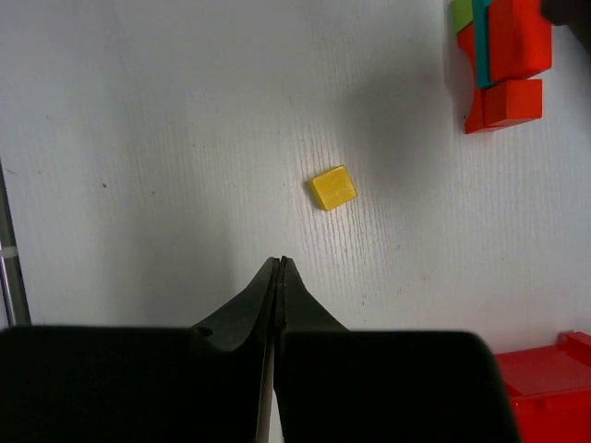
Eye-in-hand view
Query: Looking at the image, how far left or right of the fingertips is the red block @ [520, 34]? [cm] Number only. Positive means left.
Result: -14.1
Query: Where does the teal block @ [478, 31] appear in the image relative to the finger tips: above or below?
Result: above
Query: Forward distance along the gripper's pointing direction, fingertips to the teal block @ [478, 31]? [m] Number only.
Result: 0.175
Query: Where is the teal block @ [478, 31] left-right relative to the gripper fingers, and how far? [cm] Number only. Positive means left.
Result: -12.9
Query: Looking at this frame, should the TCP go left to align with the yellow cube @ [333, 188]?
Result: no
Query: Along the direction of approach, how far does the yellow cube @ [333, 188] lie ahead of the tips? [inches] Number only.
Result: 3.8
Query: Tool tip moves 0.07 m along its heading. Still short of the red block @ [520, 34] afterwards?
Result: yes
